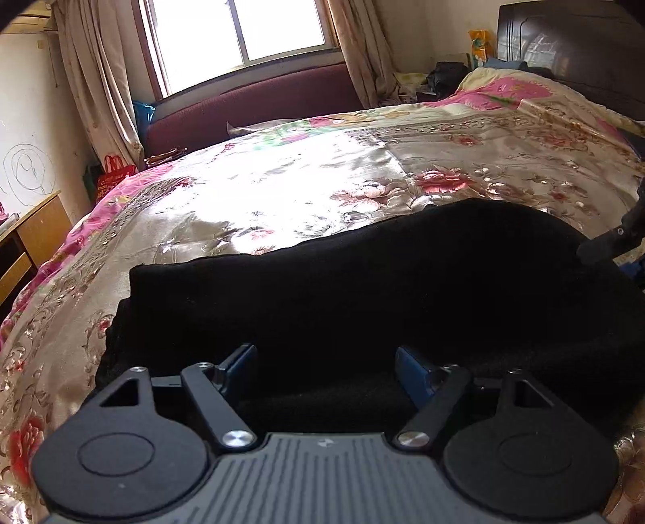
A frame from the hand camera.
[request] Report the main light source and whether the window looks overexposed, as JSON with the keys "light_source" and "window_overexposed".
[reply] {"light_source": "daylight from the window", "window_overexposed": true}
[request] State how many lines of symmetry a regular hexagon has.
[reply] A regular hexagon has six lines of symmetry.
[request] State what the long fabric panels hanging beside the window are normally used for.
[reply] Blocking light and giving privacy
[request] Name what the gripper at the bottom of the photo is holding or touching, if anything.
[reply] A black piece of fabric
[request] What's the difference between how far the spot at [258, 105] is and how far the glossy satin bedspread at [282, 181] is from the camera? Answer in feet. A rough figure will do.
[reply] Approx. 4 feet.
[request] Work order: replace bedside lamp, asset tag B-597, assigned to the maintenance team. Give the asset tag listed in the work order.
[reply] B-597
